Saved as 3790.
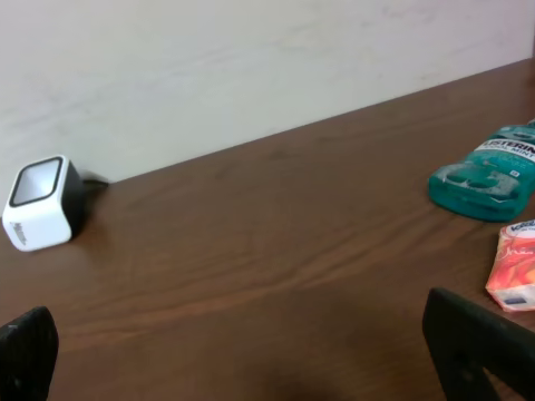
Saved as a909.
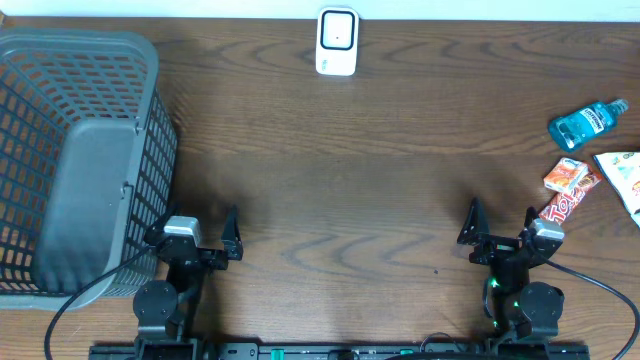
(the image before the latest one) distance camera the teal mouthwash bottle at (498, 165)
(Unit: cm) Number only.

32.7

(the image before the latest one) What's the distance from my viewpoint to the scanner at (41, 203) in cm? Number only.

47.4

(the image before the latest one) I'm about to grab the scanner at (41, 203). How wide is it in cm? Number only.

11.4

